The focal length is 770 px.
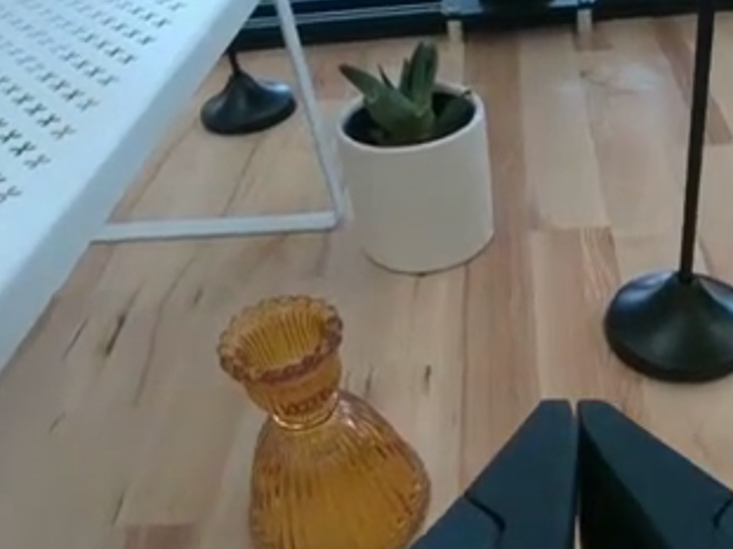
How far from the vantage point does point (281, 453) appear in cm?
27.9

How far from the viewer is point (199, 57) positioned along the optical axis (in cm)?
28.7

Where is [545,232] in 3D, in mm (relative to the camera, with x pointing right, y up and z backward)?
(102, 24, -425)

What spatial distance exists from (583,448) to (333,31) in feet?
2.168

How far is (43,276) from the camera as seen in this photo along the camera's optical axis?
0.193 meters

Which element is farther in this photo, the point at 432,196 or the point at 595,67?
the point at 595,67

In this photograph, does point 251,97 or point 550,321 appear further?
point 251,97

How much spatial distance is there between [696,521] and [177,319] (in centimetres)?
38.3

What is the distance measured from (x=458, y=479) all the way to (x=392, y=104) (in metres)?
0.188

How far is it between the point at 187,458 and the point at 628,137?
13.25 inches

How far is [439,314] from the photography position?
0.386 meters

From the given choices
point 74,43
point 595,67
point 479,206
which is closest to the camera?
point 74,43

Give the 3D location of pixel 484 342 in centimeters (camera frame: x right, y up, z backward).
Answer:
(5.8, -3.3, -36.4)

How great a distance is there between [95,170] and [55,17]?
14.3 centimetres

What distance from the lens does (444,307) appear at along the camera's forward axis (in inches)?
15.38

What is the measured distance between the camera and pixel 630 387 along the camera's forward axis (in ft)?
1.060

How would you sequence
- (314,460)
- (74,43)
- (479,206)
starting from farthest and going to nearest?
(479,206) > (74,43) > (314,460)

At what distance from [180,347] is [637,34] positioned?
0.456 meters

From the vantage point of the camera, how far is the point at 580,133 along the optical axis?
1.659ft

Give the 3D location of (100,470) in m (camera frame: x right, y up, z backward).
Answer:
(-0.112, -0.085, -0.350)

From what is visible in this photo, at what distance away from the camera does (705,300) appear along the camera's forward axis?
326 millimetres

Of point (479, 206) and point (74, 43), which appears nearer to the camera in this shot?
point (74, 43)

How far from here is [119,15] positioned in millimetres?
319
